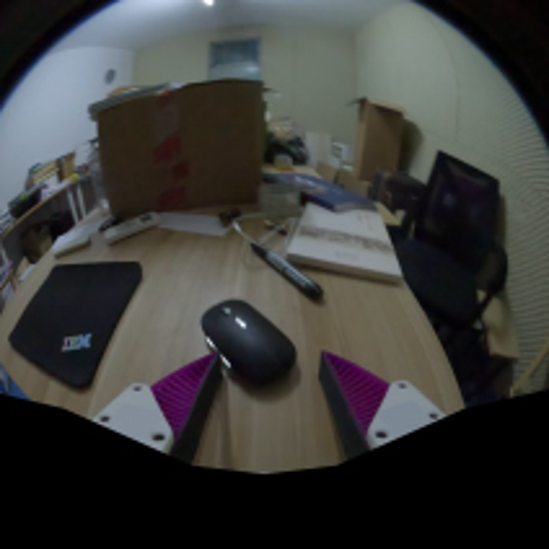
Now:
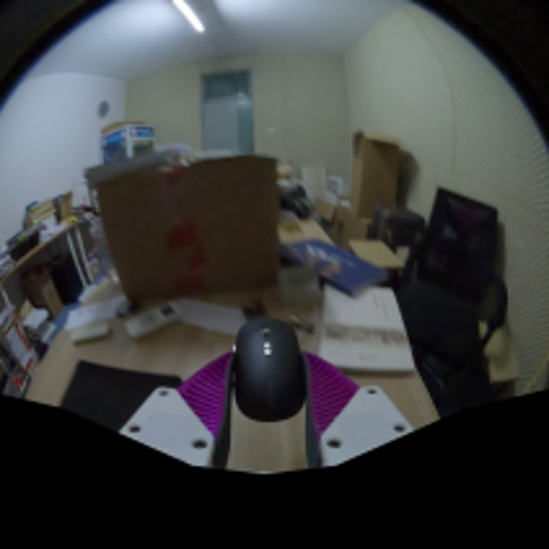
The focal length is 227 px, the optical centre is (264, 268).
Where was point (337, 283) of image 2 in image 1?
[320, 200]
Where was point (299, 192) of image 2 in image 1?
[296, 142]
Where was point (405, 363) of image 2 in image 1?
[390, 269]
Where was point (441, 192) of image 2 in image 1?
[441, 156]
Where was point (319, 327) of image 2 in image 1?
[294, 229]
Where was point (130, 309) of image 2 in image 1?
[113, 223]
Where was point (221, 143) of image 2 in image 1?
hidden
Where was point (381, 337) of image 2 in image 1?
[363, 243]
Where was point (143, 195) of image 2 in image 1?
[137, 115]
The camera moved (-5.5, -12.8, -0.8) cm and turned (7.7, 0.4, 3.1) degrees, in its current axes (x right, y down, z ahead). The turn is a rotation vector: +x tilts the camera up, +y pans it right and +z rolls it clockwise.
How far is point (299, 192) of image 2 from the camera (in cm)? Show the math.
In image 1: (296, 142)
Lens distortion: too large to triangulate
Depth by eye ≈ 118.1 cm
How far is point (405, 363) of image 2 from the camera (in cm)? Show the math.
In image 1: (390, 269)
Lens distortion: too large to triangulate
Depth by eye ≈ 29.8 cm
